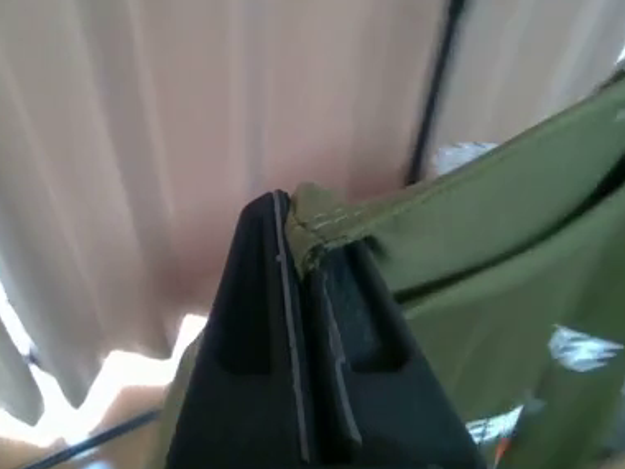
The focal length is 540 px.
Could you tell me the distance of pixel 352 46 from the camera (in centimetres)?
80.5

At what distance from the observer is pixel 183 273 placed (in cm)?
95.0

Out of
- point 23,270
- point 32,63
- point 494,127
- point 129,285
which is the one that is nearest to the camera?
point 32,63

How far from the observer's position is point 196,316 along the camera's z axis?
3.418ft

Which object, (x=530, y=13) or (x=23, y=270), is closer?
(x=23, y=270)

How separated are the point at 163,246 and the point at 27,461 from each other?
481mm

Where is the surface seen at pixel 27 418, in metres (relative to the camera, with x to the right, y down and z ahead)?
(-0.528, 0.341, 0.931)

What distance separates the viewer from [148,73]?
0.666 meters

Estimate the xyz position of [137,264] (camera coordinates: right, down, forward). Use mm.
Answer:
(-283, 46, 831)

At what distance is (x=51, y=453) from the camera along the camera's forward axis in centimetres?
92.9

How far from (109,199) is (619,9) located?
1.050 metres

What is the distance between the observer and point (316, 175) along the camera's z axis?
960 millimetres

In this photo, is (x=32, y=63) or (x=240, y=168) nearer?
(x=32, y=63)

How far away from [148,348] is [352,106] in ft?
1.925

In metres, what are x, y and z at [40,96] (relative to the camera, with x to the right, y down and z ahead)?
(-0.320, -0.163, 0.592)

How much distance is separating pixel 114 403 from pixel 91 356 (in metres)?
0.117

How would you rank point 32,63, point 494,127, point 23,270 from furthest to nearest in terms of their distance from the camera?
point 494,127 → point 23,270 → point 32,63

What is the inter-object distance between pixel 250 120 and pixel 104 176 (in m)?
0.224

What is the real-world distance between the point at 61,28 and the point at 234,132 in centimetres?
27.9

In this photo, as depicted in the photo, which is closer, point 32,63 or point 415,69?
point 32,63

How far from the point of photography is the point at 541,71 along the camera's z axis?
1129 mm

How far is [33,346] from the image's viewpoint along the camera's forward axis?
0.821m

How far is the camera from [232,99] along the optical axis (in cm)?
71.6
